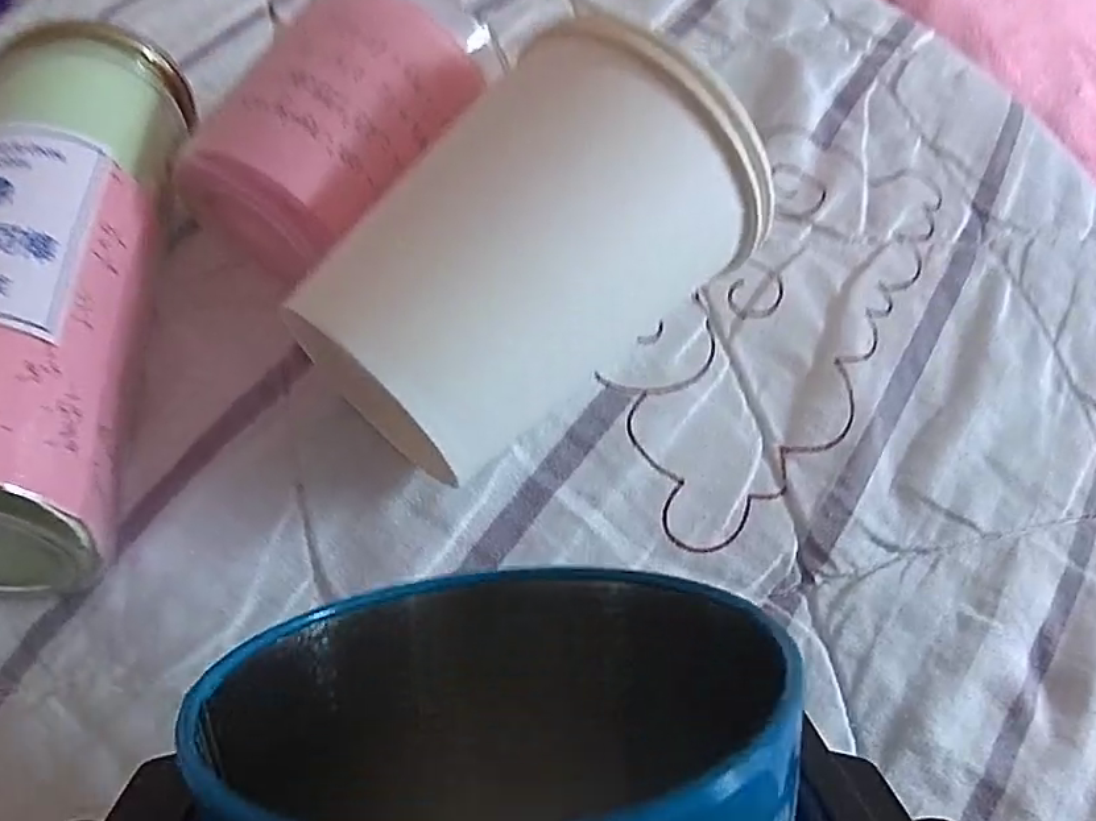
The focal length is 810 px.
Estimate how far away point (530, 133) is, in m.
0.152
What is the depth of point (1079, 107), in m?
0.507
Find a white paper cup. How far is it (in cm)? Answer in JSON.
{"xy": [603, 177], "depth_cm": 15.1}
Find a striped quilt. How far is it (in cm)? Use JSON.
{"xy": [948, 432], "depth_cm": 19.1}
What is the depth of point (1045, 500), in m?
0.183
